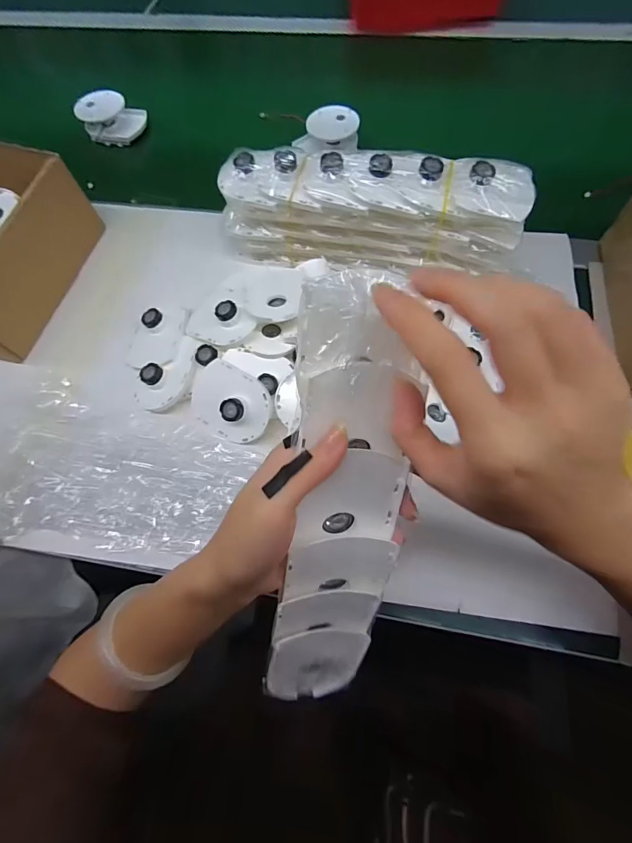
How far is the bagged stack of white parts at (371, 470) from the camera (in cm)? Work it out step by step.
Opposite edges: (368, 269), (329, 694)
Real size ≈ 24.2 cm
Apparent size = √((368 - 329)² + (694 - 269)²) = 427 px
Focal length ≈ 400 px
Depth = focal length · real size / apparent size = 400 · 24.2 / 427 = 22.7 cm
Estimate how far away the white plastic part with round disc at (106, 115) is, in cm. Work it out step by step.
Opposite edges: (74, 115), (147, 115)
Real size ≈ 9.8 cm
Apparent size = 147 - 74 = 73 px
Depth = focal length · real size / apparent size = 400 · 9.8 / 73 = 53.7 cm
